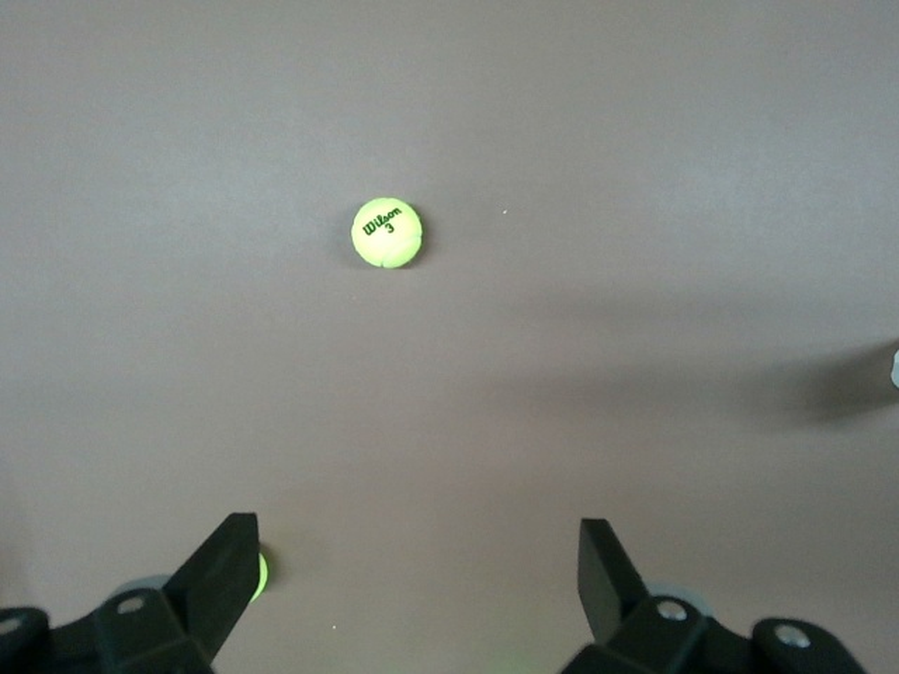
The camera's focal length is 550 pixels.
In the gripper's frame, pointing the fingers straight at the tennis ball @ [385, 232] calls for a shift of 5.5 cm left and 13.5 cm up.
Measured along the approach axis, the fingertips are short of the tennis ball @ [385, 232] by 36.4 cm.
